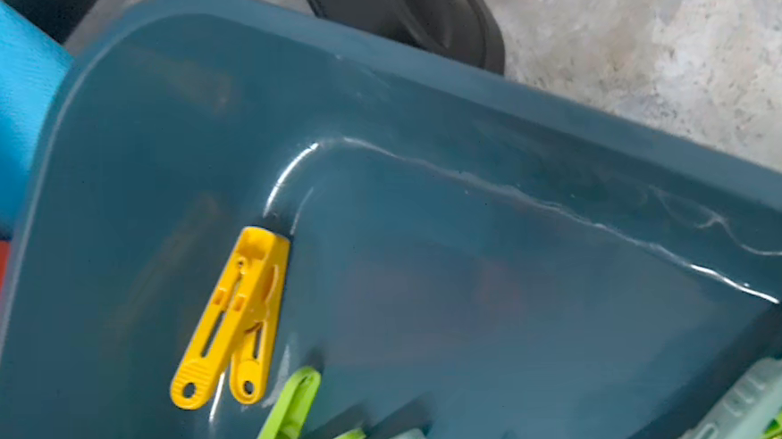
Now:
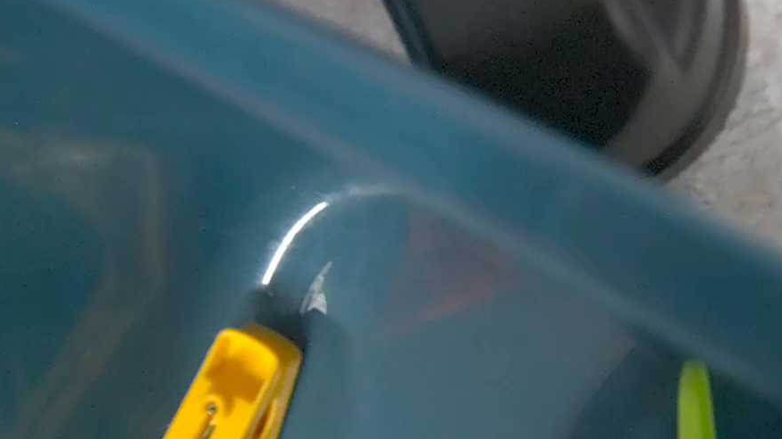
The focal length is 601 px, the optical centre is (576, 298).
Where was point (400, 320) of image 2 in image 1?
[347, 217]
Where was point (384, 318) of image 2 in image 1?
[338, 217]
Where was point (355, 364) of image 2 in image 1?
[323, 247]
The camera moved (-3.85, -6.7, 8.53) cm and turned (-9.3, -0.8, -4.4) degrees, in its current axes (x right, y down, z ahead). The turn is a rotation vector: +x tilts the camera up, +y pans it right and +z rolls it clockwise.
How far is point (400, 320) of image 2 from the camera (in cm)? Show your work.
Same point in image 1: (347, 217)
Lens distortion: small
Without the rotation = (347, 217) rotated by (9.3, 0.8, 4.4) degrees = (359, 97)
Shift in y = 97 - 320 = -223 px
Pixels from centre = 97 - 298 = -201 px
Depth = (focal length * move down - pixels from centre * move ahead) / shift = (601 * (-6.7) - (-201) * 8.53) / (-223) = (-4026.7 - (-1714.53)) / (-223) = -2312.17 / (-223) = 10.4 cm
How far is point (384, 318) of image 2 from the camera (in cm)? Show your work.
Same point in image 1: (338, 217)
Lens distortion: small
Without the rotation = (338, 217) rotated by (9.3, 0.8, 4.4) degrees = (350, 97)
Shift in y = 97 - 318 = -221 px
Pixels from centre = 97 - 298 = -201 px
Depth = (focal length * move down - pixels from centre * move ahead) / shift = (601 * (-6.7) - (-201) * 8.53) / (-221) = (-4026.7 - (-1714.53)) / (-221) = -2312.17 / (-221) = 10.5 cm
